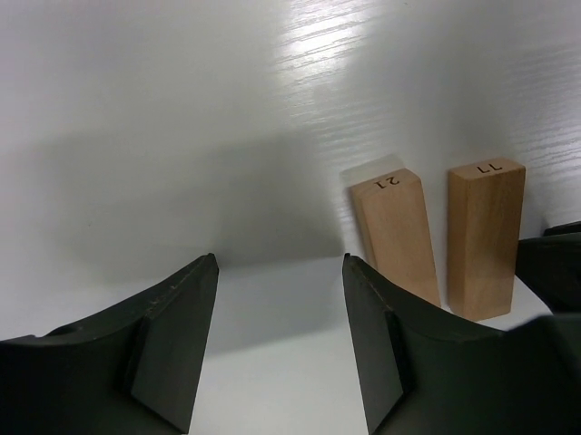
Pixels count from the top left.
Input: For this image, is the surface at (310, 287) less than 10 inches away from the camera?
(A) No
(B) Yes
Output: B
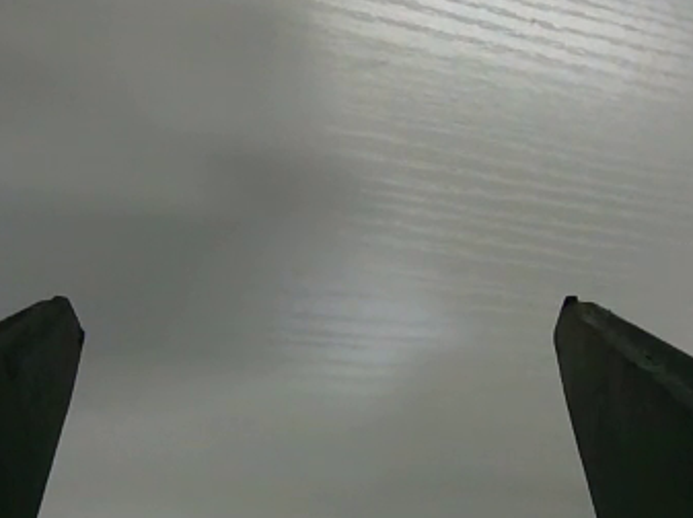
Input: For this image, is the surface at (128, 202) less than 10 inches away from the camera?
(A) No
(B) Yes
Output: B
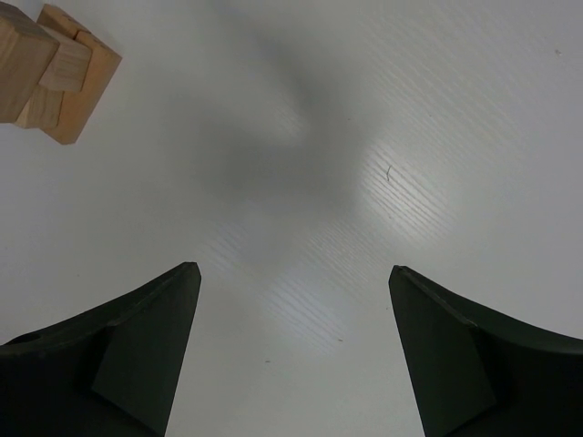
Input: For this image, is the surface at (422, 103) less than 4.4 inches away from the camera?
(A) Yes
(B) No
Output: B
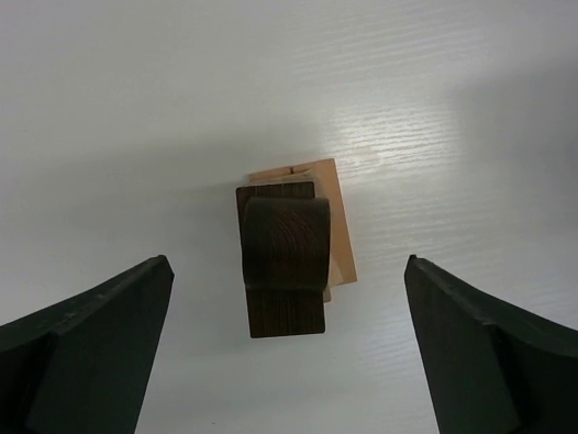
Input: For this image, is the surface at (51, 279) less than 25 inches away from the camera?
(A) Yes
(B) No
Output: A
